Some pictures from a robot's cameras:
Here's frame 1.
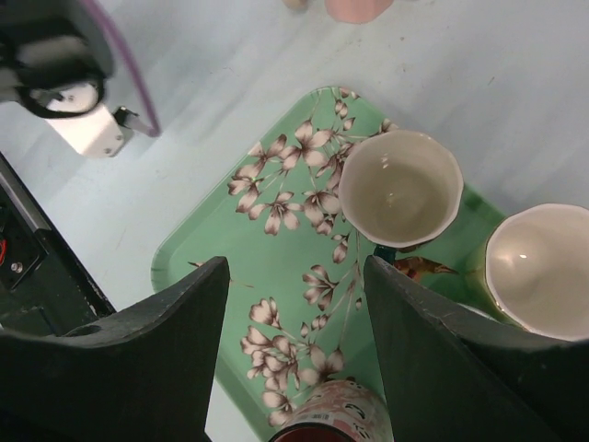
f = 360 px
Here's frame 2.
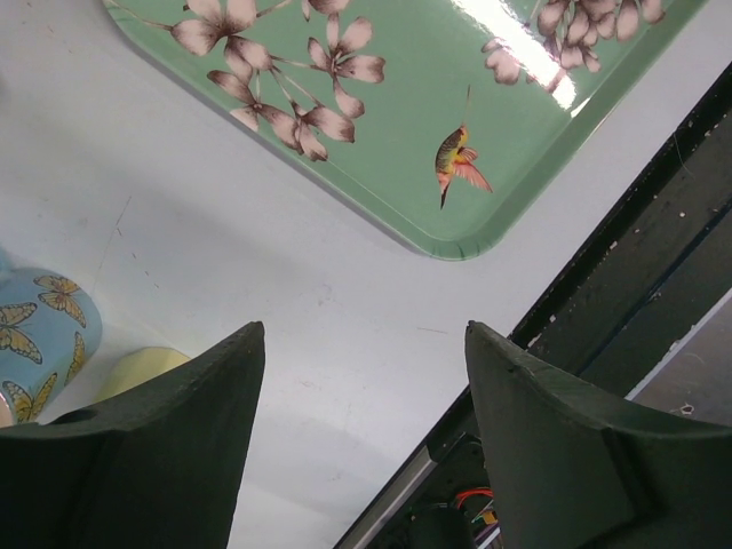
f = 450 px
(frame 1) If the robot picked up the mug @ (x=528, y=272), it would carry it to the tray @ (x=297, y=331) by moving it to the left in the frame.
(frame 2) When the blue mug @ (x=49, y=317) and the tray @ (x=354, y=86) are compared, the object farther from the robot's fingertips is the blue mug.
